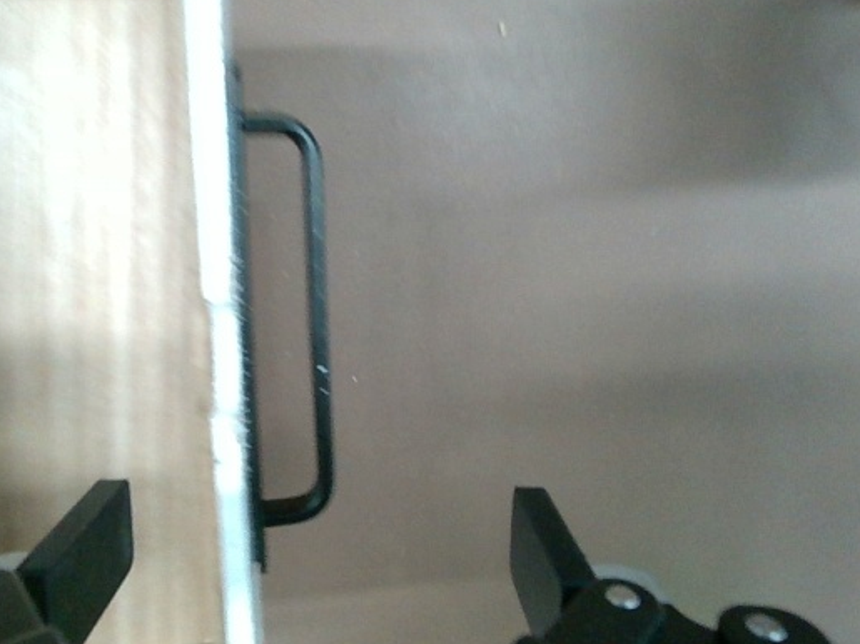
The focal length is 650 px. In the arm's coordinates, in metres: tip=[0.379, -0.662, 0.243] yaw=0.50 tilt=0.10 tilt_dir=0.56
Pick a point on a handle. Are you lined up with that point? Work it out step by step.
Handle: pixel (296, 509)
Where the gripper would land: (306, 345)
Error right in the picture: about -0.008 m
Error up in the picture: about -0.050 m
Picture right, in the arm's axes = (cos(yaw), sin(yaw)) = (cos(0.50), sin(0.50)) = (0.878, 0.479)
Picture up, in the arm's axes = (-sin(yaw), cos(yaw)) = (-0.479, 0.878)
Move = error right * picture right + error up * picture up = -0.008 * (0.878, 0.479) + (-0.050) * (-0.479, 0.878) = (0.017, -0.048) m
Goal = tip + move = (0.379, -0.662) + (0.017, -0.048) = (0.396, -0.710) m
Length of the move = sqrt(0.017^2 + (-0.048)^2) = 0.051 m
Lined up (within 0.02 m)? 0.051 >= 0.02, so no
